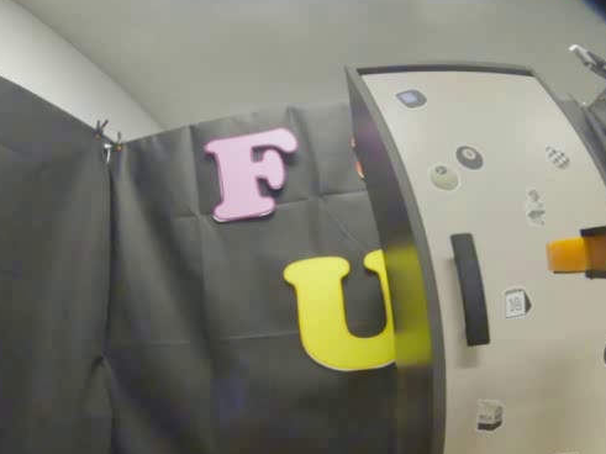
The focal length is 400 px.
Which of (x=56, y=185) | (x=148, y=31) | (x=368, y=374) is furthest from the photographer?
(x=148, y=31)

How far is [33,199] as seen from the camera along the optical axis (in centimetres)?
92.3

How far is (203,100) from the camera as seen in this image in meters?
2.915

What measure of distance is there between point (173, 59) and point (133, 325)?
2.336 meters

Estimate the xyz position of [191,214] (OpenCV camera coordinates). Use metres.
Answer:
(-0.323, -0.047, 1.138)

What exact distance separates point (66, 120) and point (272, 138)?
0.727 m

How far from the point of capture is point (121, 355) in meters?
0.928

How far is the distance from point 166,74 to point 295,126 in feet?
6.221

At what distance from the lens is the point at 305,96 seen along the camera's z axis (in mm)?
2930

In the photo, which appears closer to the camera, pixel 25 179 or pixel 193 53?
pixel 25 179

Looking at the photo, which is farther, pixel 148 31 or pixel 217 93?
pixel 217 93

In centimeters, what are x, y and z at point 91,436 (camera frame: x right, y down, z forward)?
(-52.3, 62.1, 78.3)

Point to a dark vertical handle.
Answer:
(470, 288)

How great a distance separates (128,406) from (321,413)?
20.46 inches

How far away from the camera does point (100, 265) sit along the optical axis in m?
1.069

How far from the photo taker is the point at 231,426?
0.834m

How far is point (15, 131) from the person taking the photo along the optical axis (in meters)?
0.937

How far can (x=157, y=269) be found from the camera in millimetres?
1048
